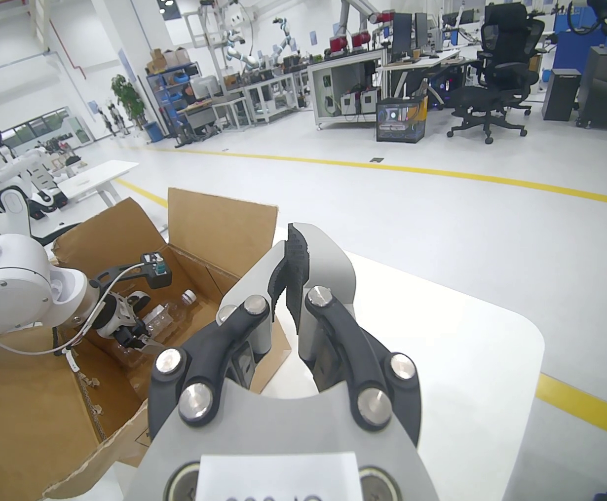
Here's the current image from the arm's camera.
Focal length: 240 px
Find how much deeper point (x=320, y=12) is than point (x=345, y=143) in this image.
Answer: 1.76 meters
Compared with point (x=108, y=257), is point (x=454, y=250) closer to the camera? (yes/no)
Answer: no
What's the z-distance of point (x=365, y=366) from the camera?
Answer: 0.07 meters
Tell me the distance between the camera and point (x=361, y=73).
Answer: 3.15 meters
Estimate depth: point (x=405, y=250).
Answer: 1.42 meters
Calculate the distance from point (x=454, y=250) to point (x=345, y=143).
Answer: 2.07 meters
